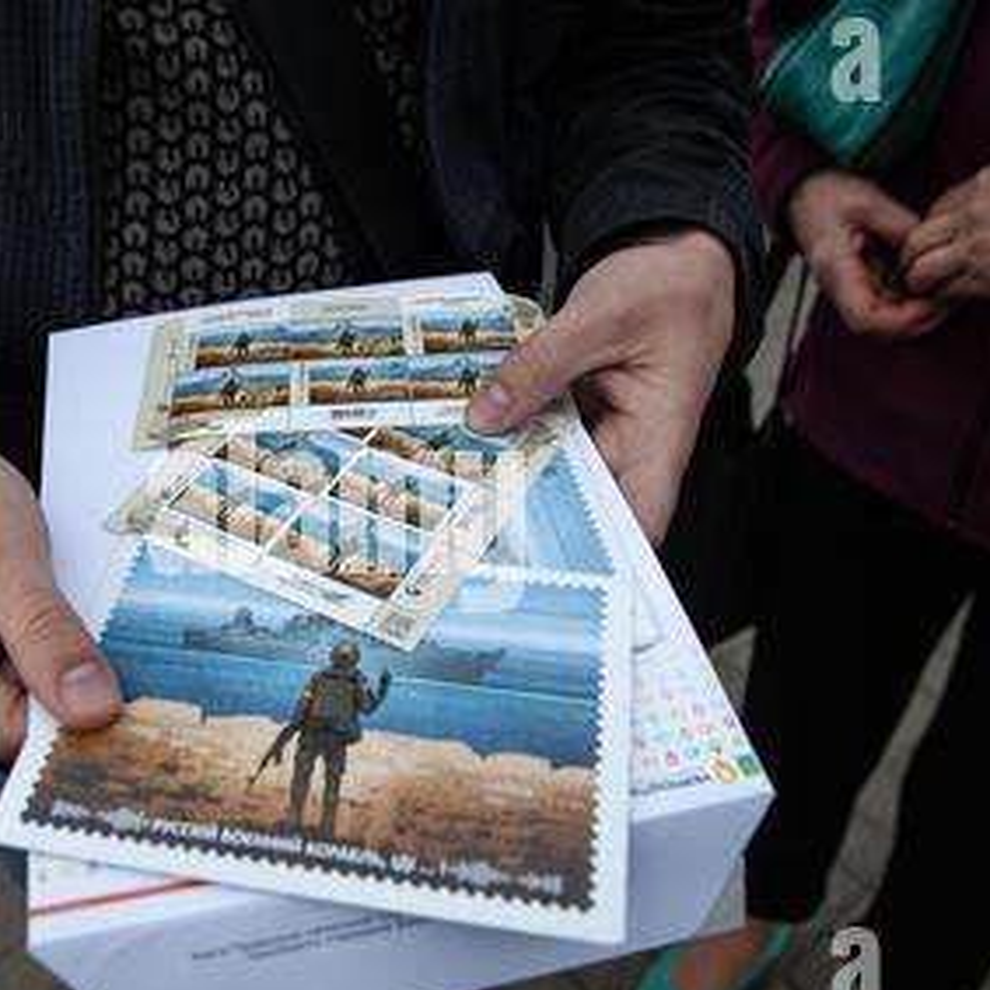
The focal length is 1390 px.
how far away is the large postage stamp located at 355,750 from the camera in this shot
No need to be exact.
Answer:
~0.41 m
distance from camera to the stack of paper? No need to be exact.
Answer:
~0.44 m
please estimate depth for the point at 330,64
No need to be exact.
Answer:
~0.50 m
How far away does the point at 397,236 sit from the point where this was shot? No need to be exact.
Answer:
~0.55 m
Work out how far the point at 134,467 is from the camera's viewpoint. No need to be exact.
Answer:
~0.50 m
